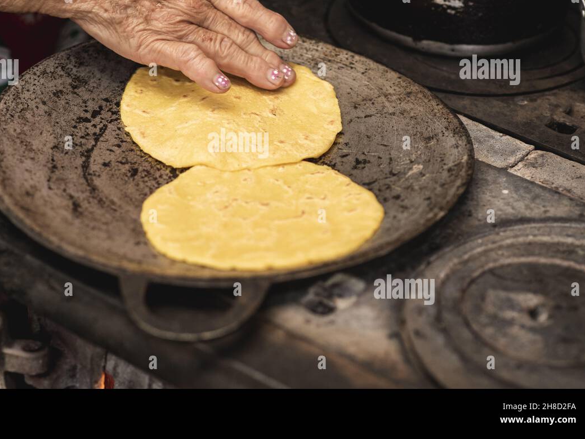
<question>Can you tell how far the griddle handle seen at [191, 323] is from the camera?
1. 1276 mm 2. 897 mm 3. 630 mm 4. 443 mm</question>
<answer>3</answer>
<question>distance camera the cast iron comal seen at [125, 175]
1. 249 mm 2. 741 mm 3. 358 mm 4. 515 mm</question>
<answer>2</answer>
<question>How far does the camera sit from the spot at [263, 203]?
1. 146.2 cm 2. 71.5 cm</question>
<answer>2</answer>
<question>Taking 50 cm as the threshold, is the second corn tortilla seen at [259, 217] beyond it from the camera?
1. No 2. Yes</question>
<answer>2</answer>
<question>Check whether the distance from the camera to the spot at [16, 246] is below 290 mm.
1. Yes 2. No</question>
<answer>2</answer>
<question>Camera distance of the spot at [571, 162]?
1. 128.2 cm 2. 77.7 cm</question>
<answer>2</answer>
